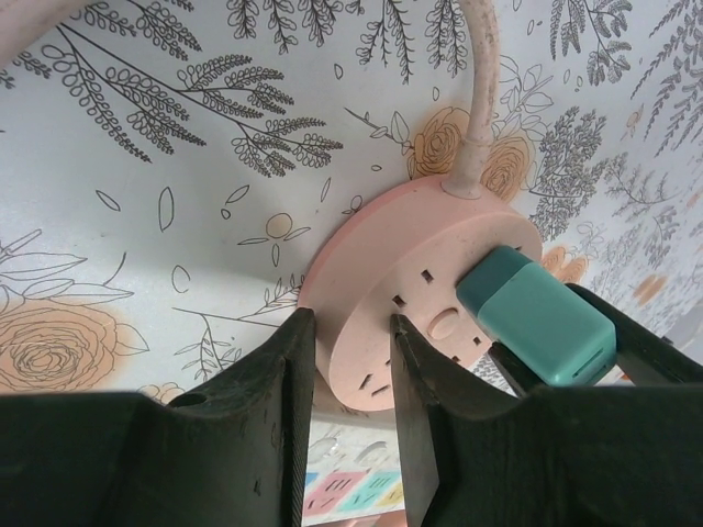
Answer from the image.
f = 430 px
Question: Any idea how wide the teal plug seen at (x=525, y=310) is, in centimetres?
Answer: About 2.6 cm, judging by the image.

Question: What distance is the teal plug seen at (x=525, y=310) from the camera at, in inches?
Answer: I'd estimate 5.4 in.

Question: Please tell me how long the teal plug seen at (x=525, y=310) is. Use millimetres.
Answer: Maybe 53 mm.

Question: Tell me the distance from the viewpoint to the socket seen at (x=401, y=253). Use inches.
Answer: The depth is 5.3 in.

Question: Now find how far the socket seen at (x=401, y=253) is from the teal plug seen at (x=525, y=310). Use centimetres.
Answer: 4.4 cm

